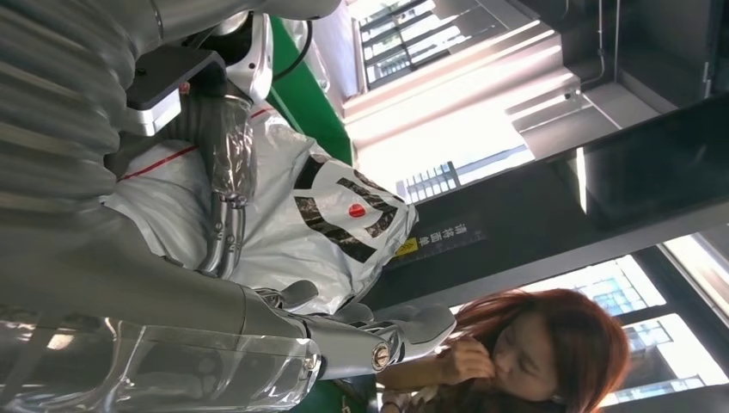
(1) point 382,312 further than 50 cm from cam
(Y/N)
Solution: N
